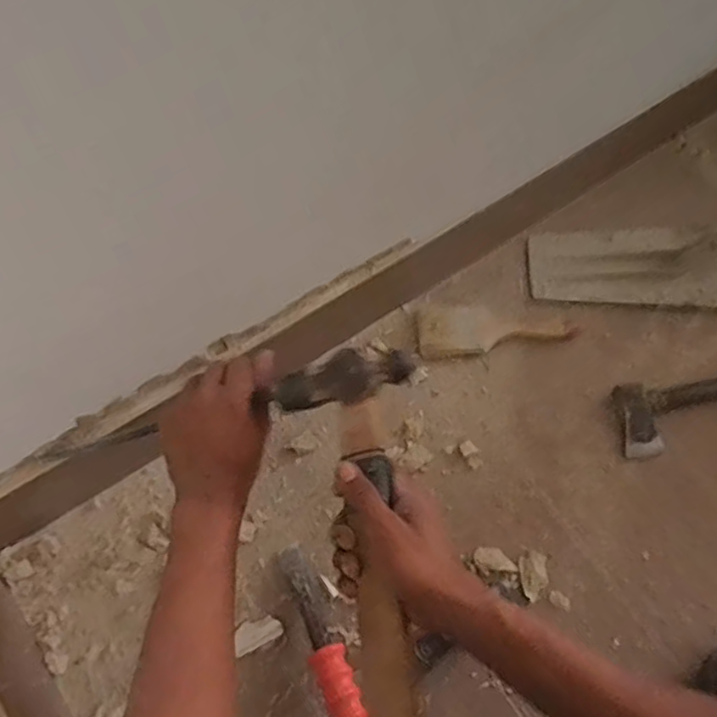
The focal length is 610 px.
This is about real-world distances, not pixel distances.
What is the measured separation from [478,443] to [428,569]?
0.813 ft

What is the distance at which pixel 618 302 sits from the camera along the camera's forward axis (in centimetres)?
68.0

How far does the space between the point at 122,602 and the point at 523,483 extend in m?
0.407

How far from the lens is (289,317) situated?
0.590 meters

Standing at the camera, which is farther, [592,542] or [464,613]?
[592,542]

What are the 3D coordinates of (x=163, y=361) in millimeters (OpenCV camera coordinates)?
(-239, 6, 776)

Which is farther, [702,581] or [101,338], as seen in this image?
[101,338]

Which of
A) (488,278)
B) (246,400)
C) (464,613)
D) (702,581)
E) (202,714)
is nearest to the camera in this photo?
(202,714)

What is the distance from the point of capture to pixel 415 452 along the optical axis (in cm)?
62.4

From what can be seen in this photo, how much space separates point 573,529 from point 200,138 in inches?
22.94

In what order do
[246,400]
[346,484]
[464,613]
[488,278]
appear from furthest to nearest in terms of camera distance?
[488,278] > [246,400] > [346,484] > [464,613]

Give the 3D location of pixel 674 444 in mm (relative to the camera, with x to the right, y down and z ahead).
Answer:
(329, 89, 613)

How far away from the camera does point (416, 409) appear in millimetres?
650

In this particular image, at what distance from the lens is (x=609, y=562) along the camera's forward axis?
0.573 meters

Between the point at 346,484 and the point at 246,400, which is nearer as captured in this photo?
the point at 346,484

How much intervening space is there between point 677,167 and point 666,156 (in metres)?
0.025

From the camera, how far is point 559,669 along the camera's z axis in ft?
1.239

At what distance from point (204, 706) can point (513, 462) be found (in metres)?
0.380

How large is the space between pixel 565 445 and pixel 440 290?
226mm

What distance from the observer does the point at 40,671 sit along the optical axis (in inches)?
21.69

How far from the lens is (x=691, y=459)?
0.607 m

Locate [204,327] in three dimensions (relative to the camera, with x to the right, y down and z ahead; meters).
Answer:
(-0.189, -0.036, 0.779)

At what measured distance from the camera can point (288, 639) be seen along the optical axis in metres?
0.560
